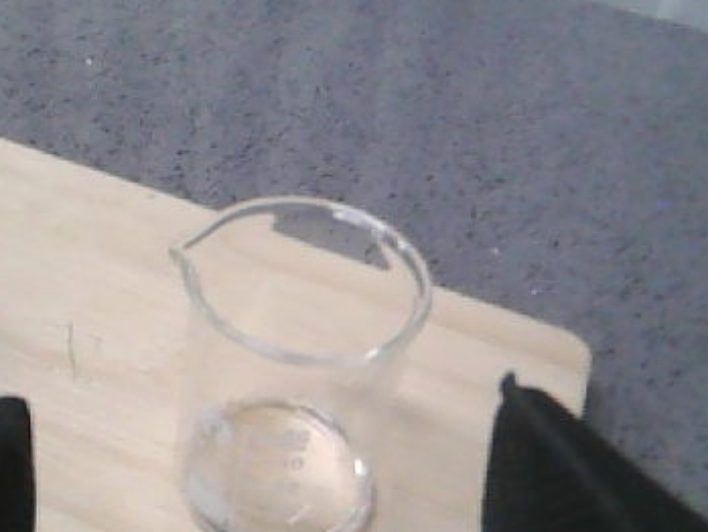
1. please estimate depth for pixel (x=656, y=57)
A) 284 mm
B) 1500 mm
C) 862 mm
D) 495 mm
D
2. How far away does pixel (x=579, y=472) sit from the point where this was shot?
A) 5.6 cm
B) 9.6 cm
B
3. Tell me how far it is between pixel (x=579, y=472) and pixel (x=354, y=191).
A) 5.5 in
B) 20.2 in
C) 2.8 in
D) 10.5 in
D
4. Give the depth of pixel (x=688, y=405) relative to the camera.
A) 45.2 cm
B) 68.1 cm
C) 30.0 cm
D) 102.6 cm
C
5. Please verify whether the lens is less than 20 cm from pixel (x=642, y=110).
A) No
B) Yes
A
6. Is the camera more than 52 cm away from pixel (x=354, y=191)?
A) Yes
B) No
B
